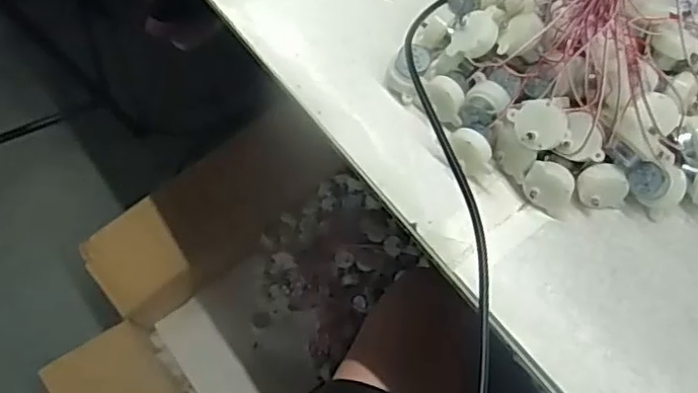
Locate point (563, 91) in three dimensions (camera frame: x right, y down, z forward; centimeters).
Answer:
(14.7, -7.2, 42.9)

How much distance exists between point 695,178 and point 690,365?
0.383 feet

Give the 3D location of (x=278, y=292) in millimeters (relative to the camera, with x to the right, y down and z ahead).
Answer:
(-110, 151, 1059)

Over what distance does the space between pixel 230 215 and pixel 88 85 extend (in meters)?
0.425

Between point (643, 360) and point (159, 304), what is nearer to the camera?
point (643, 360)

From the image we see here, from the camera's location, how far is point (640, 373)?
0.392 meters

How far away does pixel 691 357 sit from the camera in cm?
38.6

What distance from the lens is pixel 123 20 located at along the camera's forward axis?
4.152ft

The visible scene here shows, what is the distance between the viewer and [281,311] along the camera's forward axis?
3.464 feet

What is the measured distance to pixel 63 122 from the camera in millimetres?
1315

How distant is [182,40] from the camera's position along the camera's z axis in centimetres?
127.7

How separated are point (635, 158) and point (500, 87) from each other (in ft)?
0.327

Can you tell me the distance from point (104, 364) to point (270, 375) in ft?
0.786

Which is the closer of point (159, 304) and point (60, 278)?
point (159, 304)

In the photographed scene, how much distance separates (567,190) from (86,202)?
120.9cm

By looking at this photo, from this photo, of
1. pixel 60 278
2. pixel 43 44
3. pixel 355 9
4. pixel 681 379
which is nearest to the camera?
pixel 681 379

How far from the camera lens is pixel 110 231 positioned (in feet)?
3.307

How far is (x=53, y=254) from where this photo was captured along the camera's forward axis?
1.409 meters

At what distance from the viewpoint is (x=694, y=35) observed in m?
0.424

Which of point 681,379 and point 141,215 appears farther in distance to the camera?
point 141,215

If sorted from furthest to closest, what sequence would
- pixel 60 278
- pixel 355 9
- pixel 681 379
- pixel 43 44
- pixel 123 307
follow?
pixel 60 278
pixel 43 44
pixel 123 307
pixel 355 9
pixel 681 379

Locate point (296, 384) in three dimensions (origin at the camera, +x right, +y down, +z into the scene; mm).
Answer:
(-77, 286, 1023)

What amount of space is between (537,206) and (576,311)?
0.238 ft
